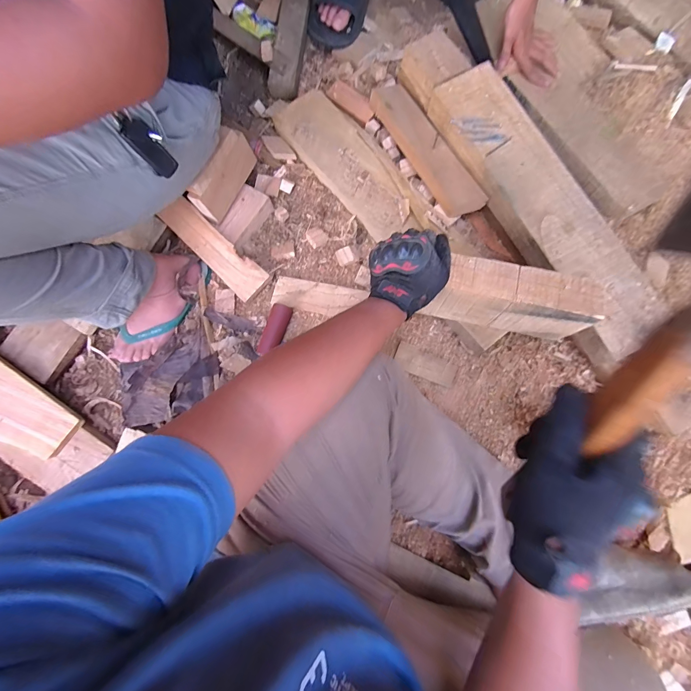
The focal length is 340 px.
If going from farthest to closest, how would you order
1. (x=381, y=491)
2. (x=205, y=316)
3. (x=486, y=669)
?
(x=205, y=316)
(x=381, y=491)
(x=486, y=669)

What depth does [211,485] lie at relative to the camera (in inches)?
9.87

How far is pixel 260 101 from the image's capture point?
732 mm

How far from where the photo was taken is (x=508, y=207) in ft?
1.93

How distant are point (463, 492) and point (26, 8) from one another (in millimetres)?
663

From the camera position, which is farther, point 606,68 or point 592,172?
point 606,68

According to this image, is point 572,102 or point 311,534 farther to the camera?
point 572,102

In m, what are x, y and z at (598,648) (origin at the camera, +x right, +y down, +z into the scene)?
(0.351, 0.420, 0.468)

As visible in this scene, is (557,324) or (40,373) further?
(40,373)

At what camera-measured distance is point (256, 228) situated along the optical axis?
2.310ft

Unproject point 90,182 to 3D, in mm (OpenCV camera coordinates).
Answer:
(-312, -199, 412)

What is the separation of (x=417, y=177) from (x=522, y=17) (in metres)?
0.34

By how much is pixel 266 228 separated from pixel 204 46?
0.30 metres

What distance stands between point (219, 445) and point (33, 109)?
1.074 feet

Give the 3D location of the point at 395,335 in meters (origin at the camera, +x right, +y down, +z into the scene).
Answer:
(0.095, -0.019, 0.645)

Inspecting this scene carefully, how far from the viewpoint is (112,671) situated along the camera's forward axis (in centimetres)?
16.6

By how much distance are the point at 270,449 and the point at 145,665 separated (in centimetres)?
15.8

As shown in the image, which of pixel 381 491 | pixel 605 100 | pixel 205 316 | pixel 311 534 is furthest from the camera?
pixel 605 100

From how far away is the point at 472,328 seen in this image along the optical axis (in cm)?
59.4

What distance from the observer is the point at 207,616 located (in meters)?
0.22

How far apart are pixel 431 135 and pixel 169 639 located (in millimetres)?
778

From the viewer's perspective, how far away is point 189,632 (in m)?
0.21

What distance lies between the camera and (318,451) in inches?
16.94
